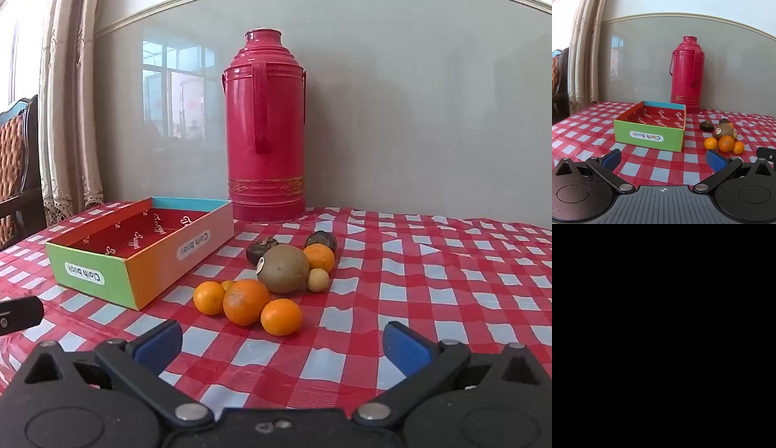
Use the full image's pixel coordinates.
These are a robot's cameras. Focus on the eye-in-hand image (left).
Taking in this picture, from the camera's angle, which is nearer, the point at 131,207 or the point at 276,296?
the point at 276,296

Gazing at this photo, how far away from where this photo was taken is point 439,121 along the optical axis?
53.5cm

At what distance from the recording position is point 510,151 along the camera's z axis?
0.498 meters

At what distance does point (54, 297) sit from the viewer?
0.296 meters

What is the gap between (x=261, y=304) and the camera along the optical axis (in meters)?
0.249

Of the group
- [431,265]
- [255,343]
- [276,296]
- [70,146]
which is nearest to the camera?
[255,343]

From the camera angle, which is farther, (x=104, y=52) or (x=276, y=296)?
(x=104, y=52)

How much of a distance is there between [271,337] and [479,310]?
20.8cm

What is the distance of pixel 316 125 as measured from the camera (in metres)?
0.616

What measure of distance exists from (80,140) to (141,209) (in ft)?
1.454

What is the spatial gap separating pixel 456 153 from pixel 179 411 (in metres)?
0.647

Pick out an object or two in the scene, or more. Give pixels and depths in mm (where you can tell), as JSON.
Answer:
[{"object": "small pale round fruit", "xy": [317, 280], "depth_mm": 305}, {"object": "bench", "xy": [2, 170]}, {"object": "red thermos", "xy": [266, 133], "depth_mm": 487}, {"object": "brown kiwi", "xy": [286, 273], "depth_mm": 296}, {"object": "open box", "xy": [141, 254], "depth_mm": 280}]

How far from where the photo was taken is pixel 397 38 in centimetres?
51.2

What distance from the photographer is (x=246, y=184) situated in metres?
0.534

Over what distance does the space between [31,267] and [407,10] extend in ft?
2.722

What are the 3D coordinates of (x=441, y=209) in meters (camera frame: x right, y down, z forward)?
(0.341, -0.036, 0.579)

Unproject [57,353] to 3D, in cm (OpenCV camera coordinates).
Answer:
(-6.3, 3.5, 6.6)

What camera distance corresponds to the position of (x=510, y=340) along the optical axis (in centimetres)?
20.3
